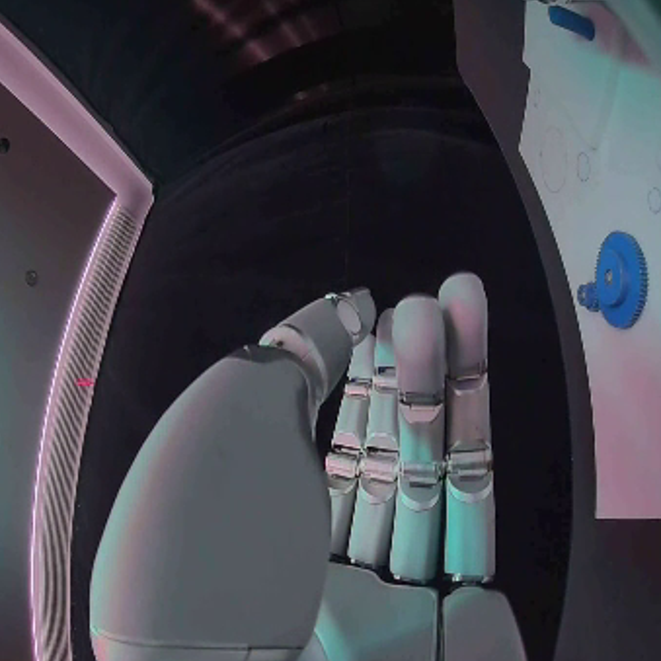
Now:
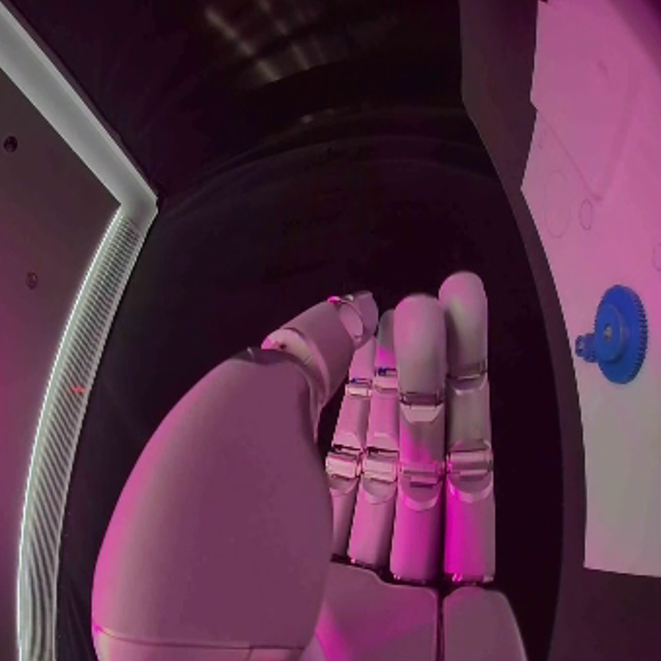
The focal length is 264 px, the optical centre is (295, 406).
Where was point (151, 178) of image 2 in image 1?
[145, 166]
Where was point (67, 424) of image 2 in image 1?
[72, 417]
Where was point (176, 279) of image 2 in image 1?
[176, 264]
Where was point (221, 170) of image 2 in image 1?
[216, 153]
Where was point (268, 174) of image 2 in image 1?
[264, 153]
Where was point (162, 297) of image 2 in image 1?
[163, 283]
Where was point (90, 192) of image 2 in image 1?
[85, 185]
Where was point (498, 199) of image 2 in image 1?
[496, 167]
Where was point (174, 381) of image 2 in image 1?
[179, 364]
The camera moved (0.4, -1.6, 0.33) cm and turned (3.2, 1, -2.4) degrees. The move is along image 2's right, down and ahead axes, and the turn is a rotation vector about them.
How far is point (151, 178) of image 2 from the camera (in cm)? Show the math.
Same point in image 1: (145, 166)
Lens distortion: too large to triangulate
Estimated depth ≈ 145.9 cm
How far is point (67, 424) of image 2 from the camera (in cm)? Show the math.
Same point in image 1: (72, 417)
Lens distortion: too large to triangulate
Estimated depth ≈ 103.1 cm
